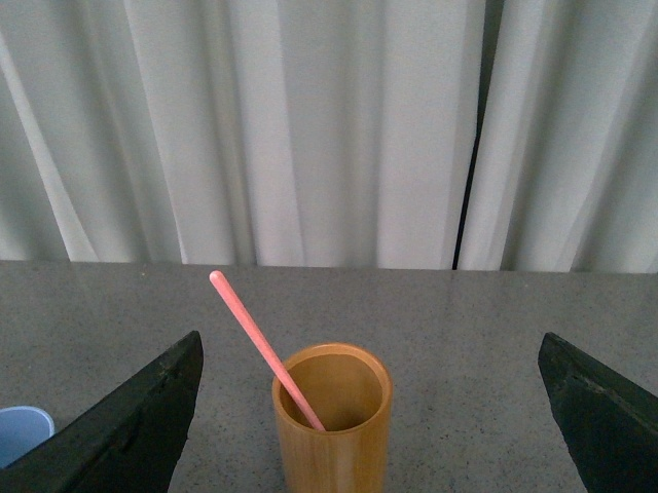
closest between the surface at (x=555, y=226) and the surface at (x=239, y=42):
surface at (x=239, y=42)
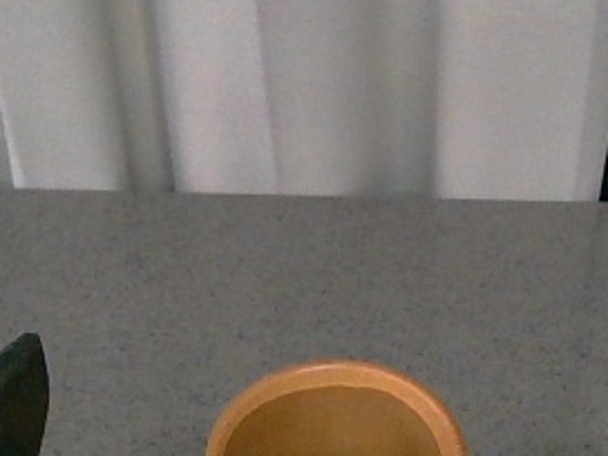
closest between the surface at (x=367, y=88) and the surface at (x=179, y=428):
surface at (x=179, y=428)
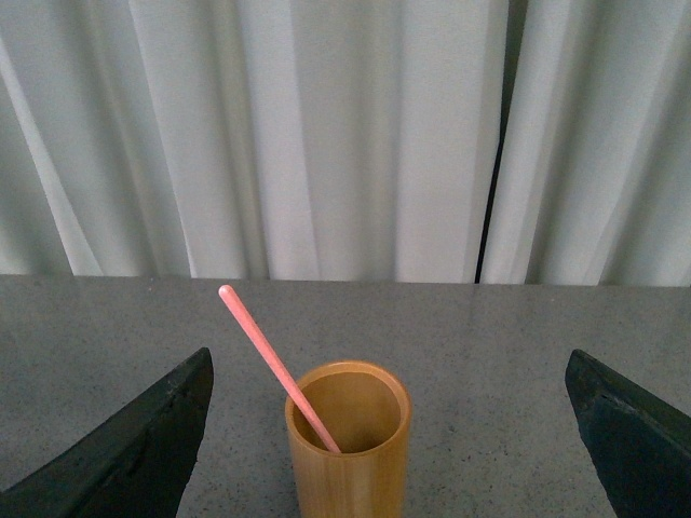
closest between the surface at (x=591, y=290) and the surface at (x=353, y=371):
surface at (x=353, y=371)
